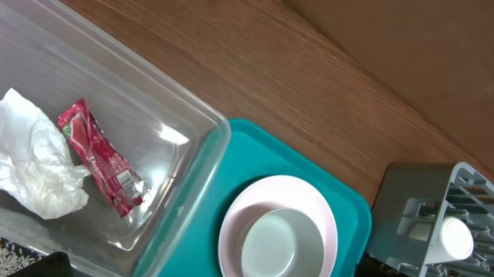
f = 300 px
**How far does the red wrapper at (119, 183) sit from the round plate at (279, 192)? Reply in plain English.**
I'd say 0.22 meters.

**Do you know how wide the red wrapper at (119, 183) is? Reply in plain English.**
0.03 meters, roughly.

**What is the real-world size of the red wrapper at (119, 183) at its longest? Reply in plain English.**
I'd say 0.13 meters.

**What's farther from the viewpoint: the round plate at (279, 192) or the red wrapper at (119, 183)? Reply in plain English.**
That's the round plate.

